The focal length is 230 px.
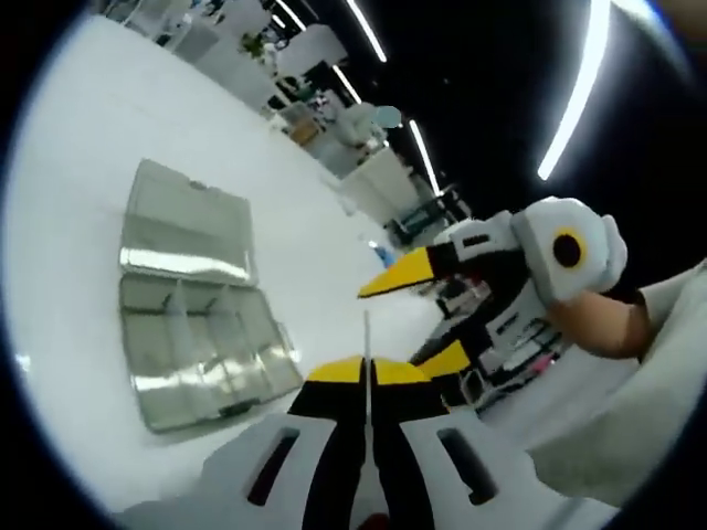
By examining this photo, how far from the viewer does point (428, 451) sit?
4.3 centimetres

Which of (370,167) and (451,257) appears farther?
(370,167)

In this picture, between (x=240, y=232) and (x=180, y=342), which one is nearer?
(x=180, y=342)

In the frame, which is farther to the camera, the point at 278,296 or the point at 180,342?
the point at 278,296

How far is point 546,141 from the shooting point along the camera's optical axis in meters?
2.069

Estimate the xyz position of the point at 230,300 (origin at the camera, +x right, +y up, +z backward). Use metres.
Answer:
(-0.141, -0.047, -0.216)

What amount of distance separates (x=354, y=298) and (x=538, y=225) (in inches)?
19.00

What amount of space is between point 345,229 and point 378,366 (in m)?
0.839

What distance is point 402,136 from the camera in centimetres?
431.9

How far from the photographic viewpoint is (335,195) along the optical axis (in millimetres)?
1173

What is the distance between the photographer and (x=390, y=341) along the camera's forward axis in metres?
0.581

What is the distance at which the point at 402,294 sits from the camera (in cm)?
102.4

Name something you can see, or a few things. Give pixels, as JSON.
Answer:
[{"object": "thin clear divider", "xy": [368, 338]}, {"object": "clear guide box", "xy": [165, 363]}]

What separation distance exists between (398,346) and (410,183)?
3.979 ft

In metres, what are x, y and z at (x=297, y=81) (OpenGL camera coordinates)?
(-1.031, 2.731, -2.802)

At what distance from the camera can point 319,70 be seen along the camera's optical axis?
115.20 inches

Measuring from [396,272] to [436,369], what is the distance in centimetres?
6.6

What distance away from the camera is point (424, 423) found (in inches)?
2.13
